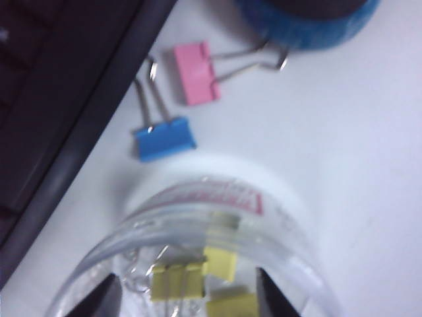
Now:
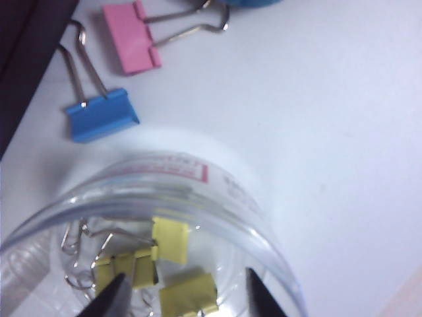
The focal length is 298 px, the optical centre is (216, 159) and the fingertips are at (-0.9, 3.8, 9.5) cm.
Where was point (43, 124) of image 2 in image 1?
[115, 144]
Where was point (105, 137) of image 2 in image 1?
[167, 158]
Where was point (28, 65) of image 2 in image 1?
[109, 96]
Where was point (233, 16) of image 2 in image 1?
[291, 56]
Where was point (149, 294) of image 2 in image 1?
[196, 305]
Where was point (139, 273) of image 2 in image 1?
[189, 285]
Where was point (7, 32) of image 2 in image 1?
[94, 69]
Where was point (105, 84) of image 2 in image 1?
[169, 112]
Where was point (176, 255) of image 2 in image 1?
[224, 273]
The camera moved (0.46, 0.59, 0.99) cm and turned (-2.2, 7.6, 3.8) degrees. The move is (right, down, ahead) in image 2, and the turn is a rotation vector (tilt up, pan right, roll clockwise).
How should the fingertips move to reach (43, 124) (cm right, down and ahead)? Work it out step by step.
In image 1: (115, 144)
Lens distortion: small
With the camera's turn undone = (115, 144) rotated by (2.2, -7.6, -3.8) degrees = (67, 140)
Disparity in x = 67 - 43 = 24 px
Pixels from centre = 67 - 216 = -149 px
Depth = (focal length · move right - pixels from centre · move ahead) / disparity = (298 · 0.46 - (-149) · 0.99) / 24 = (137.08 - (-147.51)) / 24 = 284.59 / 24 = 11.9 cm
Right of the camera = (x - centre x) · depth / focal length = (43 - 216) · 11.9 / 298 = -6.9 cm
Down from the camera = (y - centre y) · depth / focal length = (124 - 159) · 11.9 / 298 = -1.4 cm
Offset = (right, down, depth) - fingertips = (-6.9, -1.4, 11.9) - (-0.9, 3.8, 9.5) = (-6.0, -5.2, 2.4) cm
Between the fingers? no
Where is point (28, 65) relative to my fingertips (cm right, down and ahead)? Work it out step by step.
In image 1: (109, 96)
Lens distortion: small
With the camera's turn undone = (109, 96) rotated by (2.2, -7.6, -3.8) degrees = (56, 89)
Disparity in x = 56 - 28 = 28 px
Pixels from centre = 56 - 216 = -160 px
Depth = (focal length · move right - pixels from centre · move ahead) / disparity = (298 · 0.46 - (-160) · 0.99) / 28 = (137.08 - (-158.4)) / 28 = 295.48 / 28 = 10.6 cm
Right of the camera = (x - centre x) · depth / focal length = (28 - 216) · 10.6 / 298 = -6.7 cm
Down from the camera = (y - centre y) · depth / focal length = (65 - 159) · 10.6 / 298 = -3.3 cm
Offset = (right, down, depth) - fingertips = (-6.7, -3.3, 10.6) - (-0.9, 3.8, 9.5) = (-5.8, -7.1, 1.1) cm
Between the fingers? no
